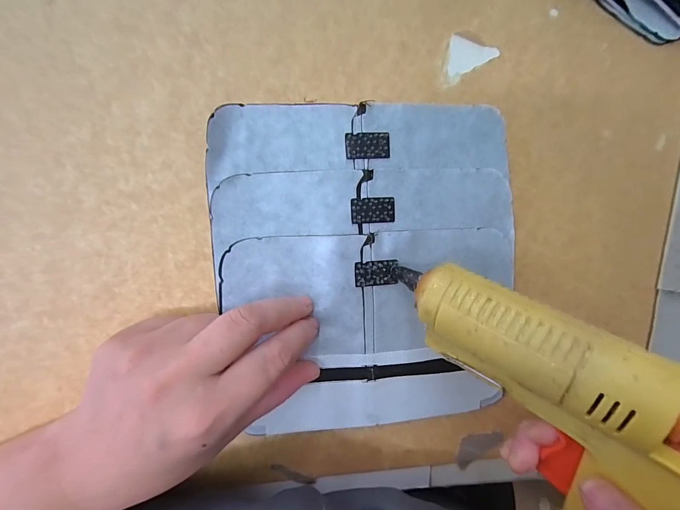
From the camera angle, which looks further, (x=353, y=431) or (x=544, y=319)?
(x=353, y=431)

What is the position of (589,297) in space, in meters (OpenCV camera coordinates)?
(0.185, 0.032, 0.246)

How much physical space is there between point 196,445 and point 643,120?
1.150 feet

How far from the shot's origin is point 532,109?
0.228 metres

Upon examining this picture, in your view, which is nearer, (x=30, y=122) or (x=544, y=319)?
(x=544, y=319)

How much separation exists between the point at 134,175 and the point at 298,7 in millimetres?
138

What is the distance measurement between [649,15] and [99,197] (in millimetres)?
374

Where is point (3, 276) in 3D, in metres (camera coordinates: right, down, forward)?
(-0.192, 0.012, 0.188)

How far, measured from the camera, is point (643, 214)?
247 mm

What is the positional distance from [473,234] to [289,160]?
132 mm

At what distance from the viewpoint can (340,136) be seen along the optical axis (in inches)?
8.17

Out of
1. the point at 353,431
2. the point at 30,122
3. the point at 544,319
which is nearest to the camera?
the point at 544,319

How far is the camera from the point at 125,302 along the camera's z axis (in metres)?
0.198

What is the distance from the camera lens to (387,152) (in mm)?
213

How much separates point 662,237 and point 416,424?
0.230m

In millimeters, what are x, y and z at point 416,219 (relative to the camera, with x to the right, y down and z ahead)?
(51, -24, 220)

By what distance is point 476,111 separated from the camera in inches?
8.66

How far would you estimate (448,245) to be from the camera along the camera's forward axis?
0.222 meters

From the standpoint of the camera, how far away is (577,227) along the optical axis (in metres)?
0.241

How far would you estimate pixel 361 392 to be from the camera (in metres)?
0.224

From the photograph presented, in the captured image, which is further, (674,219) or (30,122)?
(674,219)

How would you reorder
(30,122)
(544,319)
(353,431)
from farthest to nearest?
(353,431), (30,122), (544,319)

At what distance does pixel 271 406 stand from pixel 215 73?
7.78 inches
